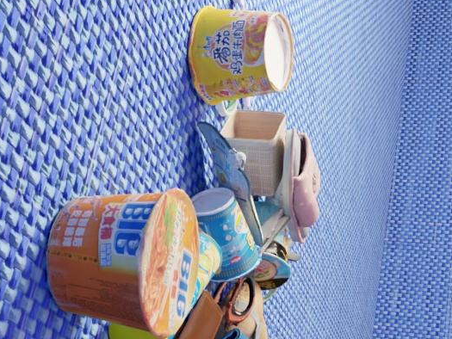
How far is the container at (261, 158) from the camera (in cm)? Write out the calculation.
Endpoints: (254, 110), (254, 196)
Actual size ≈ 13.6 cm
Size in the image = 196 − 110 = 86 px
Focal length ≈ 790 px
Distance from the camera = focal length × actual size / size in the image = 790 × 13.6 / 86 = 124.9 cm
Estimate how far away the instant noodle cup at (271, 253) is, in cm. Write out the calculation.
Endpoints: (271, 202), (266, 289)
Actual size ≈ 14.5 cm
Size in the image = √((271 − 266)² + (289 − 202)²) = 87 px
Distance from the camera = focal length × actual size / size in the image = 790 × 14.5 / 87 = 131.7 cm
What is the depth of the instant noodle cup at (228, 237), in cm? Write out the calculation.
Endpoints: (217, 187), (240, 278)
Actual size ≈ 13.3 cm
Size in the image = √((240 − 217)² + (278 − 187)²) = 94 px
Distance from the camera = focal length × actual size / size in the image = 790 × 13.3 / 94 = 111.8 cm
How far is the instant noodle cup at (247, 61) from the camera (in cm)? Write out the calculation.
Endpoints: (188, 55), (294, 55)
Actual size ≈ 14.8 cm
Size in the image = 294 − 188 = 106 px
Distance from the camera = focal length × actual size / size in the image = 790 × 14.8 / 106 = 110.3 cm
